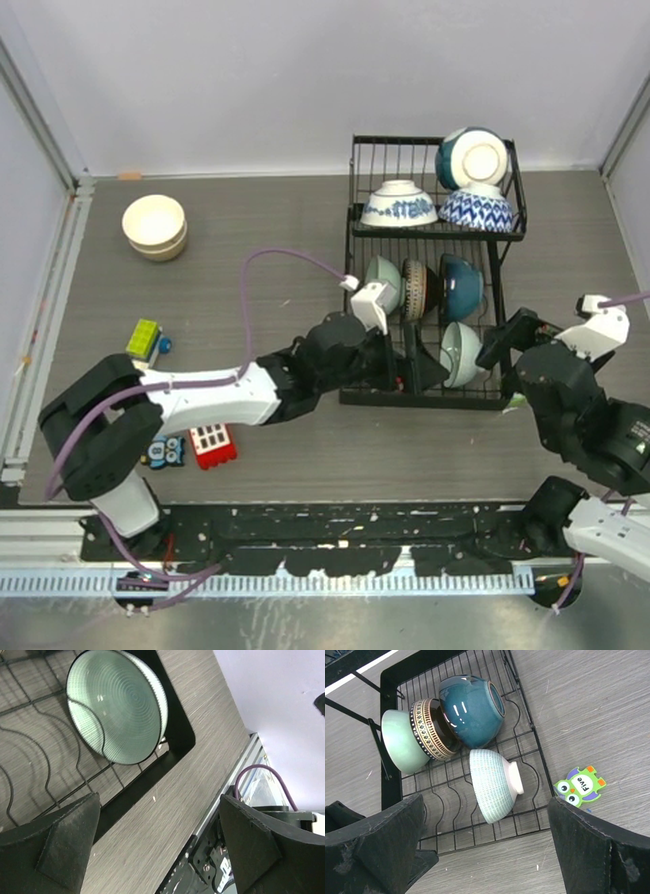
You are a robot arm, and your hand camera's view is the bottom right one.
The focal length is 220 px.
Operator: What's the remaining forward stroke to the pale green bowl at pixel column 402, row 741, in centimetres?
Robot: 18.4 centimetres
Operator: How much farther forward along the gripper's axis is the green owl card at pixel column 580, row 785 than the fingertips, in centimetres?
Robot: 11.1 centimetres
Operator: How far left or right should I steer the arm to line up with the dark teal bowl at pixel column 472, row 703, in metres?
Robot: left by 0.020 metres
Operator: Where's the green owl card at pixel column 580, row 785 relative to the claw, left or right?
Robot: right
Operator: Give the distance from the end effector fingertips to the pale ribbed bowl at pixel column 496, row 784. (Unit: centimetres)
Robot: 12.8 centimetres
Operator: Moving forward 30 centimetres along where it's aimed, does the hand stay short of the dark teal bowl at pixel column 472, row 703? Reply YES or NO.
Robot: NO
